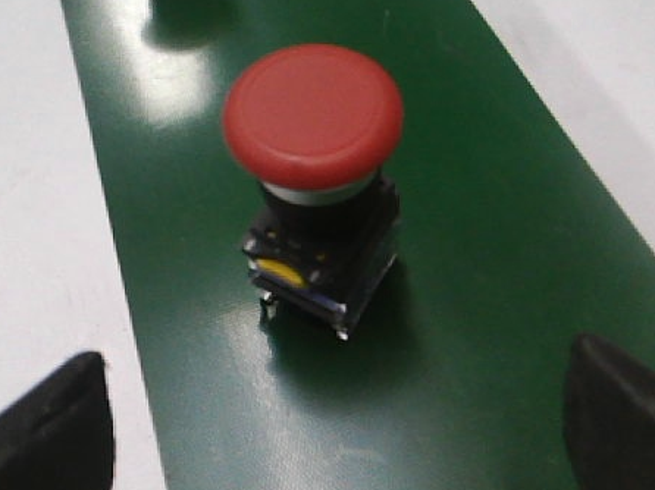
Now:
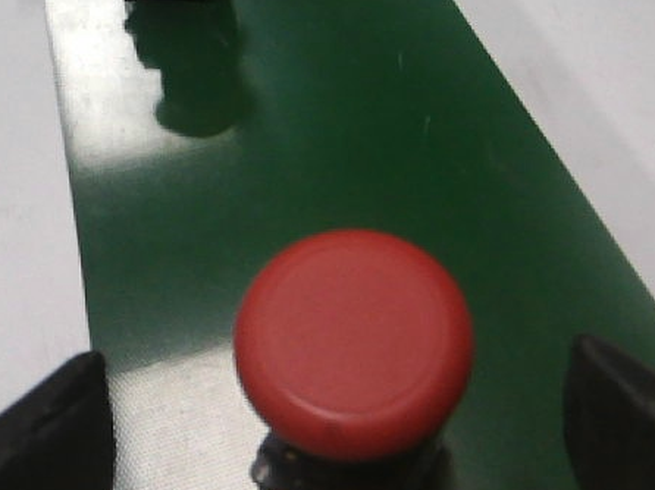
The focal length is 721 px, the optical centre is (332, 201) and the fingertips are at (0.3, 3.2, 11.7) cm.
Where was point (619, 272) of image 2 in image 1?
[606, 212]
